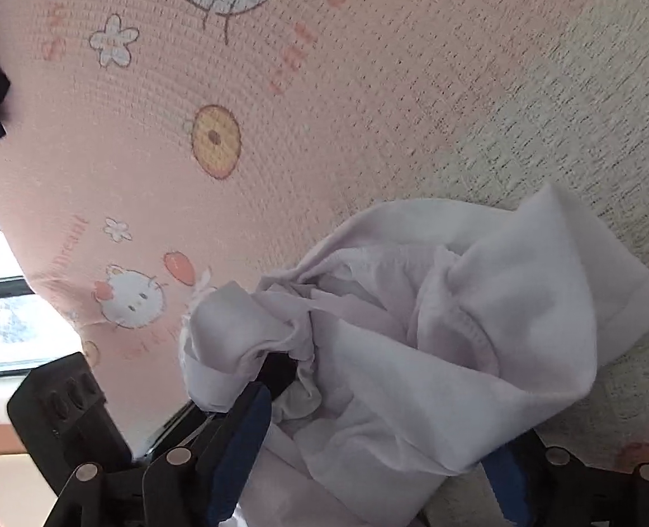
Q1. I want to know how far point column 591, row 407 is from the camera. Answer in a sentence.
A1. From where the picture was taken, point column 591, row 407 is about 0.077 meters away.

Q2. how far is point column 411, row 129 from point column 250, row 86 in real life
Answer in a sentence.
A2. The real-world distance between point column 250, row 86 and point column 411, row 129 is approximately 0.129 meters.

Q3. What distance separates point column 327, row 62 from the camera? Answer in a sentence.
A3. The camera depth at point column 327, row 62 is 0.173 meters.

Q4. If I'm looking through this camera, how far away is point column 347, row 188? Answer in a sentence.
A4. The distance from the camera to point column 347, row 188 is 0.180 meters.

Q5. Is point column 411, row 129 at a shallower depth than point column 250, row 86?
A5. yes

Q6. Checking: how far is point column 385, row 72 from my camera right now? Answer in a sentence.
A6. The camera is separated from point column 385, row 72 by 0.149 meters.

